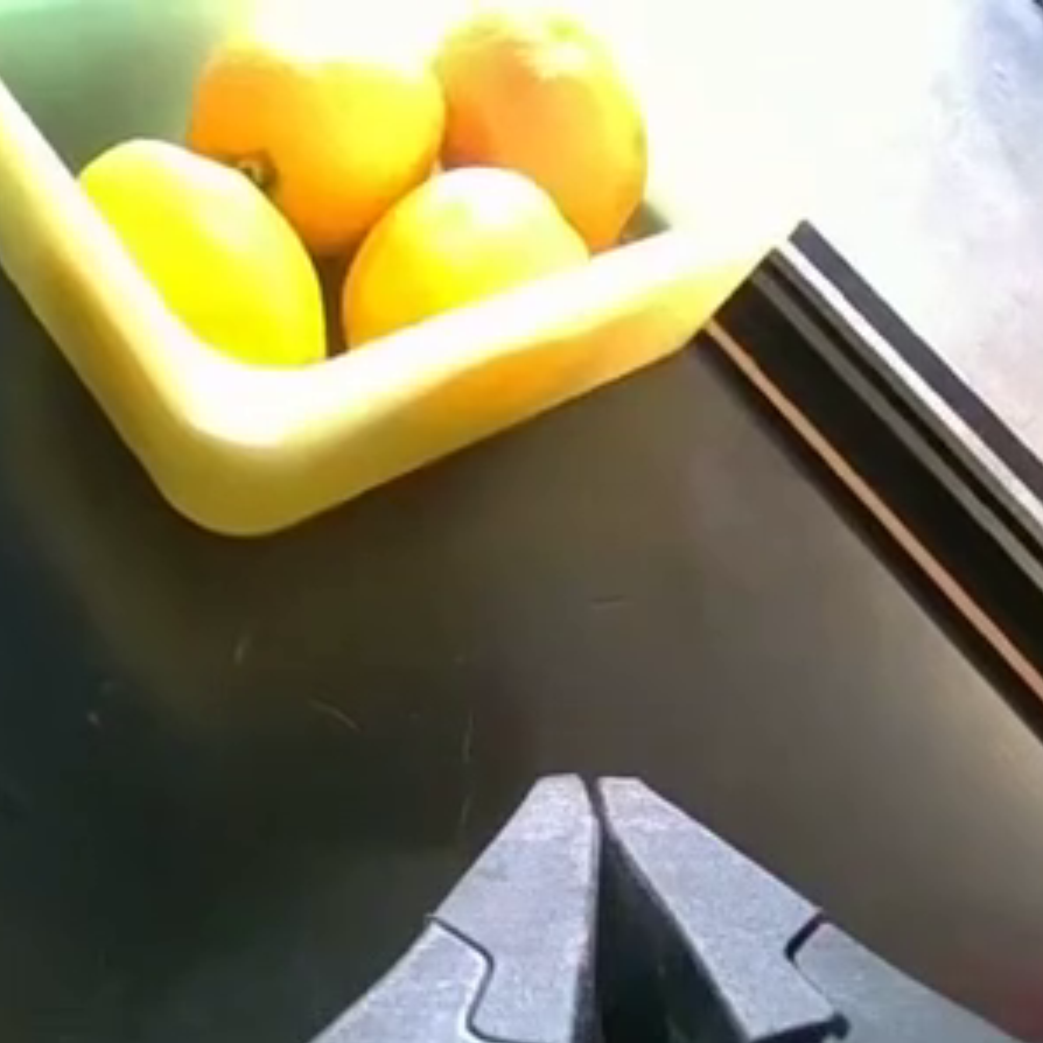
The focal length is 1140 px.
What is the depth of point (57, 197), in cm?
21.6
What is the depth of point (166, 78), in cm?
28.0
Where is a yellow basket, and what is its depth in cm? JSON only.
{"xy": [264, 442], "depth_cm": 20.9}
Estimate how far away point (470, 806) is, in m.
0.248
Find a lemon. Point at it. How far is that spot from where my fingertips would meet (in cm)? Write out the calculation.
Where the fingertips would meet: at (609, 828), depth ≈ 10.9 cm
Lemon: at (474, 232), depth ≈ 25.8 cm
Ahead = object depth - fingertip depth = 25.8 - 10.9 = 14.9 cm
Right of the fingertips ≈ -1.6 cm
Down from the fingertips ≈ -11.0 cm
Total distance = √(ahead² + right² + down²) = √(14.9² + (-1.6)² + (-11.0)²) = 18.6 cm
